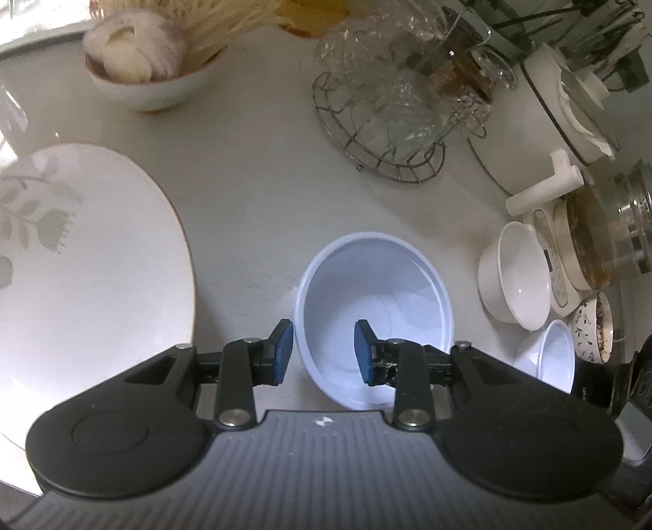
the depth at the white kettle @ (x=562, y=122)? 0.243 m
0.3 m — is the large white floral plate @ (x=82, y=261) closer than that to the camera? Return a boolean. true
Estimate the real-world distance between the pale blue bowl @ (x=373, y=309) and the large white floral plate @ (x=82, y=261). 0.207 m
